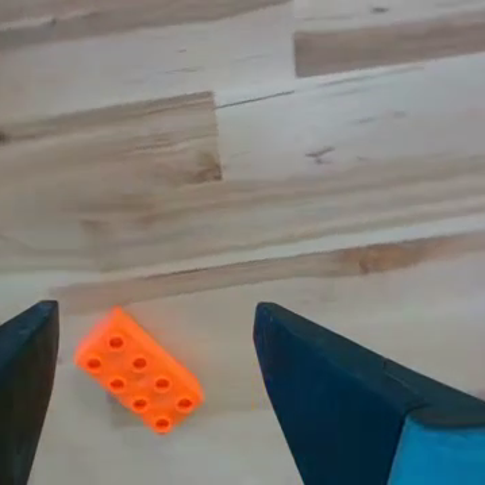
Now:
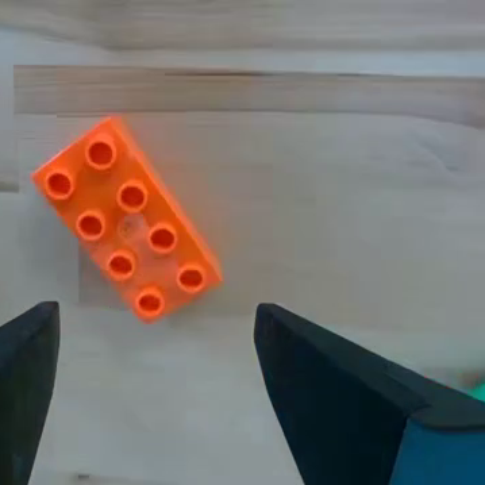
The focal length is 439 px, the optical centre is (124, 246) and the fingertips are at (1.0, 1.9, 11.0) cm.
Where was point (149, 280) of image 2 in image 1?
[159, 410]
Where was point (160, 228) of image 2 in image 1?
[159, 379]
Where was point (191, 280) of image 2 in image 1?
[184, 405]
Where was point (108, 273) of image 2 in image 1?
[132, 410]
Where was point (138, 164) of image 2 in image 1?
[139, 341]
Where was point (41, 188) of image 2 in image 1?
[83, 368]
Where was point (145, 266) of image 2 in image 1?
[155, 402]
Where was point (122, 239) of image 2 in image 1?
[137, 389]
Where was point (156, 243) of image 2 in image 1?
[159, 387]
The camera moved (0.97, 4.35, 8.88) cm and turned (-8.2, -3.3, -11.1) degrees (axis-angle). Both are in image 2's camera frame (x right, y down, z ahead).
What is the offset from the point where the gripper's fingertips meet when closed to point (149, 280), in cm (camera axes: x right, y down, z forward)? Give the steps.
Match in image 1: (159, 410)
Lens distortion: small
Corrected for the turn = (159, 410) rotated by (8.2, 3.3, 11.1) degrees = (157, 348)
Parallax in y = 348 - 280 = 68 px
Pixels from centre = 348 - 246 = 102 px
Depth = (focal length * move down - pixels from centre * move ahead) / parallax = (439 * 4.35 - 102 * 8.88) / 68 = (1909.65 - 905.76) / 68 = 1003.89 / 68 = 14.8 cm
Right of the camera = (x - centre x) * depth / focal length = (149 - 124) * 14.8 / 439 = 0.8 cm
Down from the camera = (y - centre y) * depth / focal length = (280 - 246) * 14.8 / 439 = 1.1 cm
Offset = (right, down, depth) - fingertips = (0.8, 1.1, 14.8) - (1.0, 1.9, 11.0) = (-0.2, -0.8, 3.8) cm
Between the fingers? no
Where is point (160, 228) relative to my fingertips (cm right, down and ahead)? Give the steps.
Match in image 1: (159, 379)
Lens distortion: small
Corrected for the turn = (159, 379) rotated by (8.2, 3.3, 11.1) degrees = (163, 320)
Parallax in y = 320 - 228 = 92 px
Pixels from centre = 320 - 246 = 74 px
Depth = (focal length * move down - pixels from centre * move ahead) / parallax = (439 * 4.35 - 74 * 8.88) / 92 = (1909.65 - 657.12) / 92 = 1252.53 / 92 = 13.6 cm
Right of the camera = (x - centre x) * depth / focal length = (160 - 124) * 13.6 / 439 = 1.1 cm
Down from the camera = (y - centre y) * depth / focal length = (228 - 246) * 13.6 / 439 = -0.6 cm
Offset = (right, down, depth) - fingertips = (1.1, -0.6, 13.6) - (1.0, 1.9, 11.0) = (0.1, -2.5, 2.6) cm
Between the fingers? no
